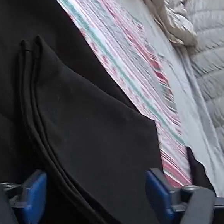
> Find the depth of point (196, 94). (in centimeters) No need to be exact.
Looks like 128 cm.
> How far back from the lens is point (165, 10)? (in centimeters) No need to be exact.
Point (165, 10) sits about 121 cm away.
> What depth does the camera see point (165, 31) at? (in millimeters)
Roughly 1265 mm.
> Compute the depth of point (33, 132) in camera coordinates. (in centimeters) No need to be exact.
Estimated at 17 cm.
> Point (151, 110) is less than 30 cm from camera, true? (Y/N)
N
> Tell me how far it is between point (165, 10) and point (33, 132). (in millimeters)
I'd say 1169 mm.
